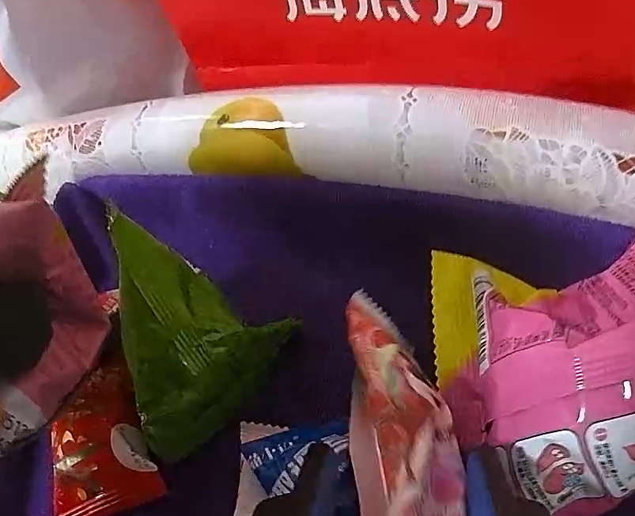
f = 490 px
From the lens, point x=490, y=460 is about four inches away.
The estimated depth of point x=535, y=188 from the camera is six inches.
From the lens, point x=104, y=39 is about nine inches away.
The distance from point x=380, y=134 to point x=535, y=188 is two inches.
